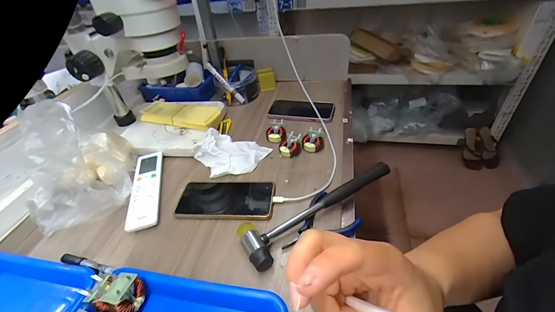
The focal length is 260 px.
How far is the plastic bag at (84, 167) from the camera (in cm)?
43.6
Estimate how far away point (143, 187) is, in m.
0.478
